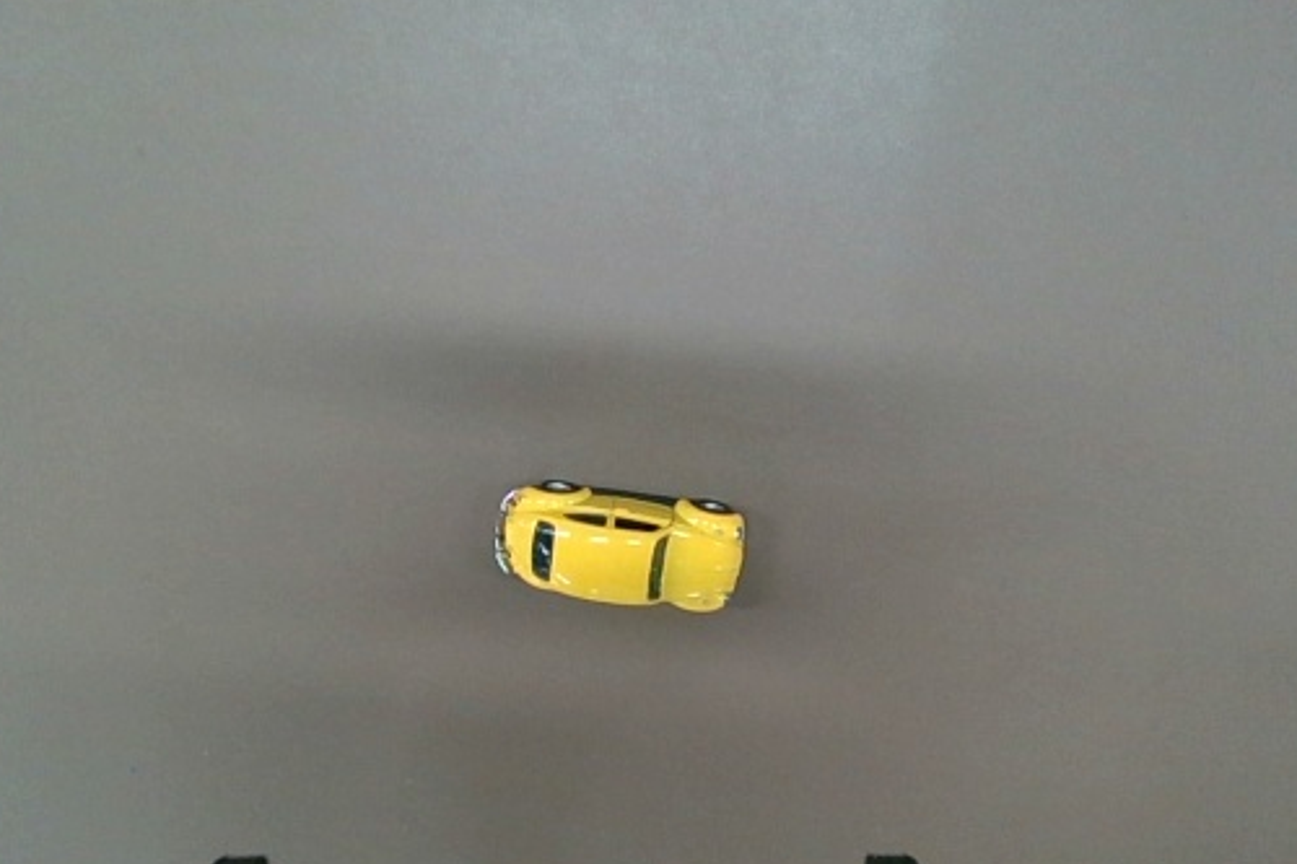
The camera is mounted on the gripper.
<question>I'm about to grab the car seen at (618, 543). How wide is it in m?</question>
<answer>Something like 0.047 metres.</answer>
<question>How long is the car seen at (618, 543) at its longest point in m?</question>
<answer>Probably 0.106 metres.</answer>
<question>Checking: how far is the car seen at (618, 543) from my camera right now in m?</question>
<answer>The depth is 0.421 metres.</answer>
